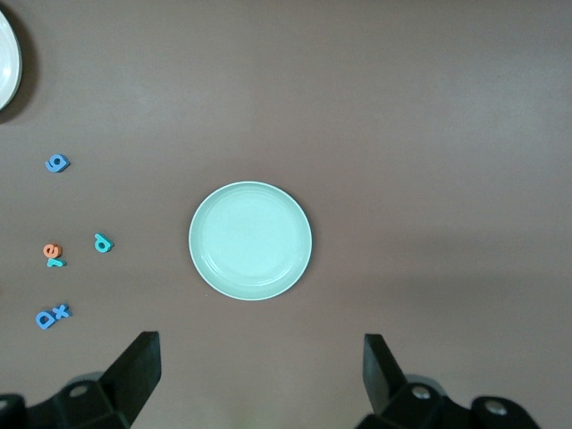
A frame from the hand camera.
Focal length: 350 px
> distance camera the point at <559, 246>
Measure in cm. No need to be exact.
57 cm or so.
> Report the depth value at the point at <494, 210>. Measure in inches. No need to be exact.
It's about 22 in away.
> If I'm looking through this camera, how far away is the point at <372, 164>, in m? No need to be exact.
Roughly 0.55 m from the viewpoint.
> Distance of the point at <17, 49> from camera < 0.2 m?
Nope.
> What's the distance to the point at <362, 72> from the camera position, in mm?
531 mm.
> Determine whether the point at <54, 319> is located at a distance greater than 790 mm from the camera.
Nope.
